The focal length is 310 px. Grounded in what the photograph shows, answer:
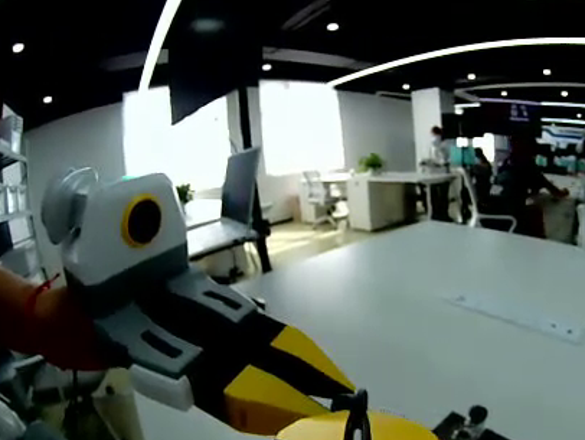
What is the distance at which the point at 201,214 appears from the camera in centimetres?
275.1

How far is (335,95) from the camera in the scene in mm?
5482

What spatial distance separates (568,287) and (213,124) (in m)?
4.496

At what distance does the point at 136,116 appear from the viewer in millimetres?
3717

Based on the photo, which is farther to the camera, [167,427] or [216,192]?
[216,192]

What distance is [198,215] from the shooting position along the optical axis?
2675 mm

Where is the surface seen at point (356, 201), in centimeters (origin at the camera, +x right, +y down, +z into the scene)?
(90.3, -27.4, 430.3)

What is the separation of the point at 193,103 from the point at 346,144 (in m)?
4.987

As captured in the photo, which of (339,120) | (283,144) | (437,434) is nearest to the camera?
(437,434)

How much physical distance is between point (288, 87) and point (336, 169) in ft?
5.774

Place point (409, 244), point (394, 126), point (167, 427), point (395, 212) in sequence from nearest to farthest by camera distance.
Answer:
point (167, 427)
point (409, 244)
point (395, 212)
point (394, 126)

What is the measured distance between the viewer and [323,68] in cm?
505.2

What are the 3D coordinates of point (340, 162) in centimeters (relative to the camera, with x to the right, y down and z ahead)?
(87.4, -109.1, 565.0)

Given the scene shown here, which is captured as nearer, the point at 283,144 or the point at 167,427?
the point at 167,427

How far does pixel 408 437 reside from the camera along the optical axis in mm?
68

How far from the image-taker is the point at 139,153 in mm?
3794

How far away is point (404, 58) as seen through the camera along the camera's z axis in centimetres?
420.5

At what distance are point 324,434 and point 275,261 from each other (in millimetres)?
3435

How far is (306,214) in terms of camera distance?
509.5 cm

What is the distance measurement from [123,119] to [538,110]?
4844 mm

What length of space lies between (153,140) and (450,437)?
14.584ft

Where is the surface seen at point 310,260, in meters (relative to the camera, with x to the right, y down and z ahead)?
(0.053, 0.118, 0.895)

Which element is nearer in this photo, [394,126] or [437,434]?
[437,434]
